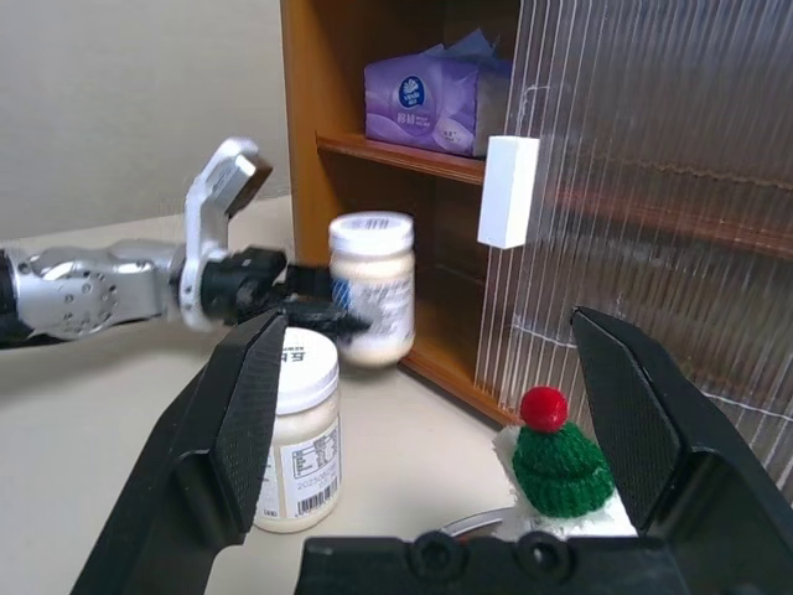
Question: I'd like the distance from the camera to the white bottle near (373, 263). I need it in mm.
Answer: Around 313 millimeters.

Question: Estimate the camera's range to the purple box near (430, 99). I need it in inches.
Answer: Around 12.9 inches.

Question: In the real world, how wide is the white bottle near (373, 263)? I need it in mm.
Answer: Around 55 millimeters.

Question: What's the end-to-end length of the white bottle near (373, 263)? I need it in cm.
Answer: Around 10.6 centimeters.

